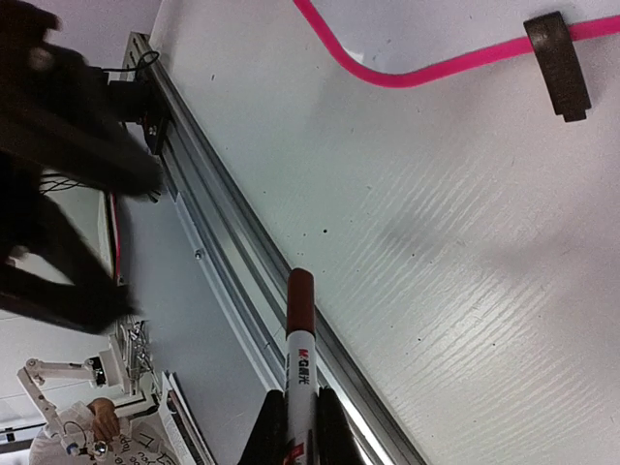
> Along the viewing direction, how far away is point [104, 137]?
65 millimeters
> Which of point [174, 421] or point [288, 138] is the shorter distance from the camera?
point [288, 138]
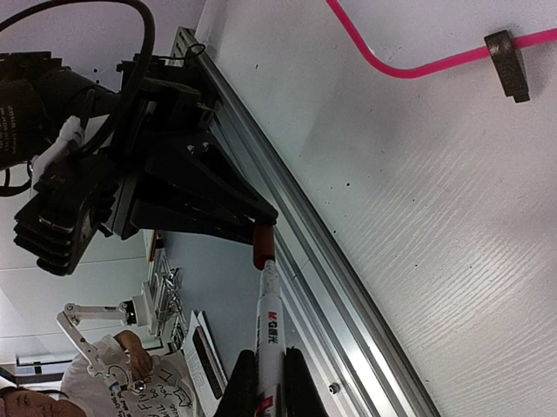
> Along the viewing direction, how far away is point [224, 212]?
175 millimeters
> Which of point [423, 29] or point [166, 216] is the shorter distance from the camera?
point [423, 29]
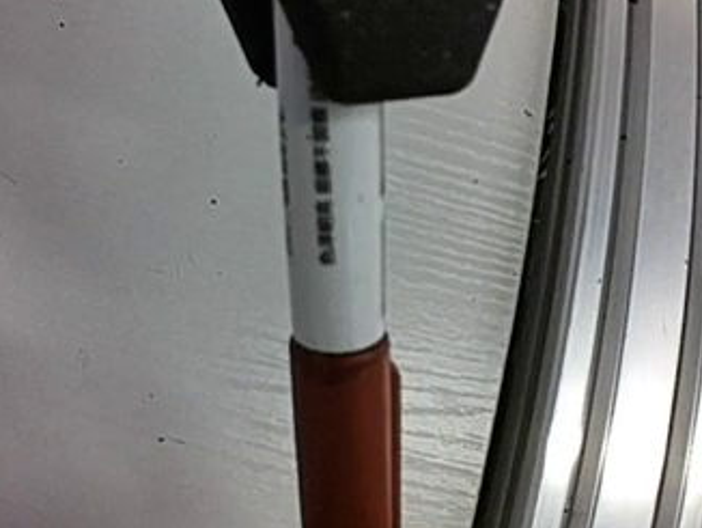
> Along the viewing direction, how far away is point [72, 468]?
170 millimeters
> Which of point [72, 85] or point [694, 1] is the shorter distance from the camera?
point [72, 85]
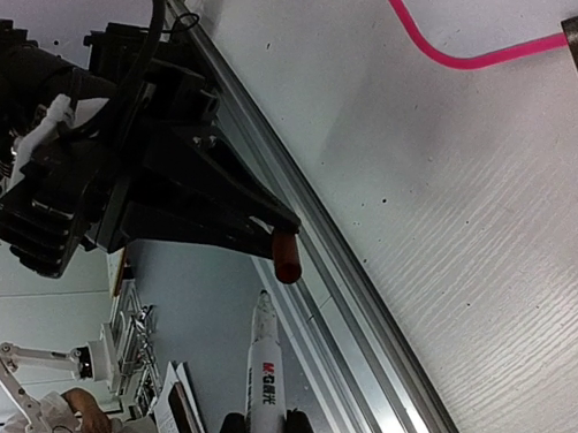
> Along the viewing direction, how far away is point [205, 111]?
207 millimeters
> Which of point [427, 66] or point [184, 134] is the shorter distance from the camera?
point [184, 134]
